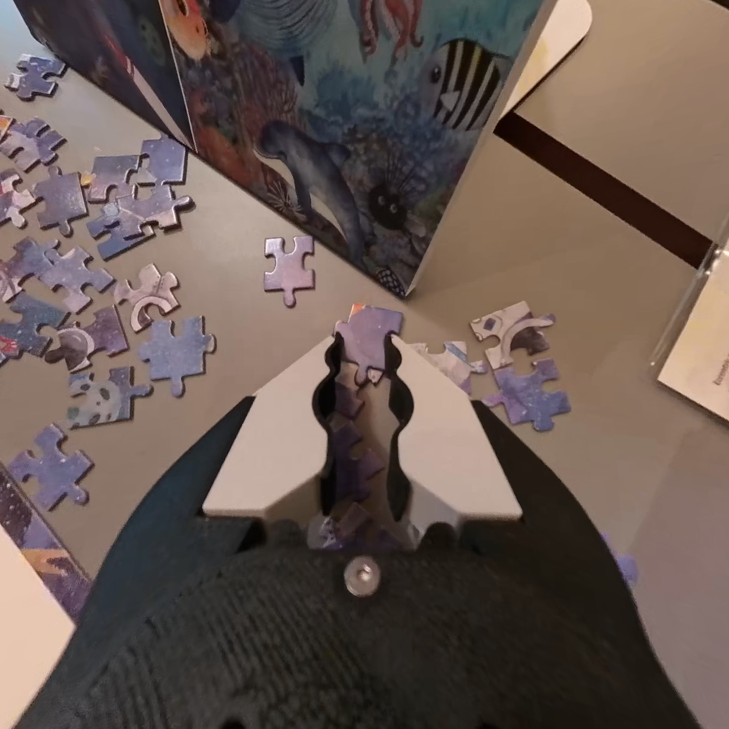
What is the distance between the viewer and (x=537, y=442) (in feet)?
0.479

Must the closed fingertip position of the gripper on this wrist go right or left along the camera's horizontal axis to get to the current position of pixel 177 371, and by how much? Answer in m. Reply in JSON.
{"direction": "left", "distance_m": 0.094}

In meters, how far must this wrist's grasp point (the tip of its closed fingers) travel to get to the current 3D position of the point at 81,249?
0.167

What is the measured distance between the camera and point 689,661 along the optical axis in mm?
125

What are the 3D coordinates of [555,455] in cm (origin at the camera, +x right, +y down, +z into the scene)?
(9.0, 4.3, 14.4)

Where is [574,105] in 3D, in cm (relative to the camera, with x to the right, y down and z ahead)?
(12.8, -15.8, 18.7)

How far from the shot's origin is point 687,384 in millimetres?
147

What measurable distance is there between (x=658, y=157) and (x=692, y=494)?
18.5 cm

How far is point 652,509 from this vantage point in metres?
0.138

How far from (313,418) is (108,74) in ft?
0.814

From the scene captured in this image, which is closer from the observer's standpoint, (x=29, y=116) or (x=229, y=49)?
(x=229, y=49)

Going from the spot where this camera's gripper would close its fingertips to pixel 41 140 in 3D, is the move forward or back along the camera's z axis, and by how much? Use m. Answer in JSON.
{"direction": "forward", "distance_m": 0.034}

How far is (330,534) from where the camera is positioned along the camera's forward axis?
0.138 metres

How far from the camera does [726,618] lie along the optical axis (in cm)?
12.8

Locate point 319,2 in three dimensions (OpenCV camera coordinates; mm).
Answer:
(-14, -112, 95)

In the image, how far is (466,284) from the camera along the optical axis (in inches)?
6.44

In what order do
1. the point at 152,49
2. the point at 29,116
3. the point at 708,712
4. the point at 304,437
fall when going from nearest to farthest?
the point at 304,437 → the point at 708,712 → the point at 152,49 → the point at 29,116

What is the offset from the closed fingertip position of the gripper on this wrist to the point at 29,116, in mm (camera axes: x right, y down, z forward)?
(-211, -142, 40)

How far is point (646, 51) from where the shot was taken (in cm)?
19.4

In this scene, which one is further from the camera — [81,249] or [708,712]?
[81,249]

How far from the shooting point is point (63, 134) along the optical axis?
18.9 centimetres

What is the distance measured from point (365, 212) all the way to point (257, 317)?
0.247 ft

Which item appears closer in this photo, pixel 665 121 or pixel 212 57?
pixel 212 57

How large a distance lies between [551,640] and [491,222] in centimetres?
18.0

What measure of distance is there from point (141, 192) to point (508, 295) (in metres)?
0.218

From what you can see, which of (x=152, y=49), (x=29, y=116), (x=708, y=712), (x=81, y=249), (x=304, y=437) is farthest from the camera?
(x=29, y=116)

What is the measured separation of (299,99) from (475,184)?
106 mm
